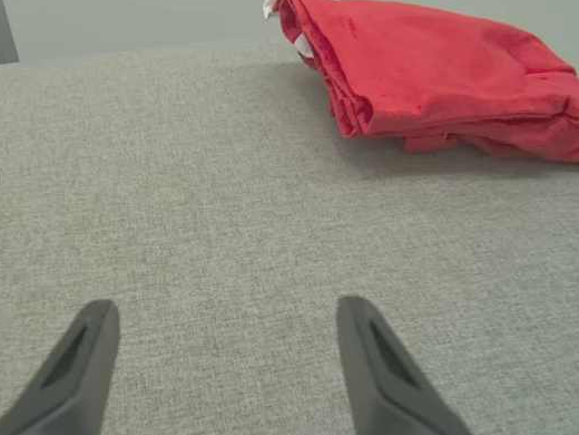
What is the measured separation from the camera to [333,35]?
0.922 feet

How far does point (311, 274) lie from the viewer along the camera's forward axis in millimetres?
212

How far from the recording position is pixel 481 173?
0.28 metres

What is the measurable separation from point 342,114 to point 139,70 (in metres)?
0.15

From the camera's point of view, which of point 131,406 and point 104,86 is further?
point 104,86

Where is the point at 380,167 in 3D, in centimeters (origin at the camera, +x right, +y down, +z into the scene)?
(4.2, -2.3, 27.4)

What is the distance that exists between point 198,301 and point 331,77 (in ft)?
0.44

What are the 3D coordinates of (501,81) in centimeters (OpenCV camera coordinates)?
(10.2, -6.5, 29.3)

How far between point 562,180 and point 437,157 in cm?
5.9

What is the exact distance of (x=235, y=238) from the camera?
224mm

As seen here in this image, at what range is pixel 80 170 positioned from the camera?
25.1 cm

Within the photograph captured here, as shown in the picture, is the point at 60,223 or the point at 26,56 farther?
the point at 26,56

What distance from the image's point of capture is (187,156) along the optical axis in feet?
0.88

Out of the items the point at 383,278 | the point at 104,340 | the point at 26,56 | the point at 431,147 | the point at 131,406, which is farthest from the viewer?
the point at 26,56

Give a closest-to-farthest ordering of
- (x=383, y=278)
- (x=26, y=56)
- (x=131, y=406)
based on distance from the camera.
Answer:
(x=131, y=406), (x=383, y=278), (x=26, y=56)

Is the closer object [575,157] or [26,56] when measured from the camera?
[575,157]

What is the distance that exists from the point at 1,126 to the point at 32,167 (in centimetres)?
5.1

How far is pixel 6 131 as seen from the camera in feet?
0.91

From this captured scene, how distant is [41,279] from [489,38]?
0.26 meters

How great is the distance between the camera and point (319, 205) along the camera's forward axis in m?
0.25

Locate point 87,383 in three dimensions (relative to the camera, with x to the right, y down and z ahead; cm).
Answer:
(-3.2, 2.7, 8.2)

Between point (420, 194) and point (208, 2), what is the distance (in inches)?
20.52

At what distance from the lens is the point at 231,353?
0.591 feet
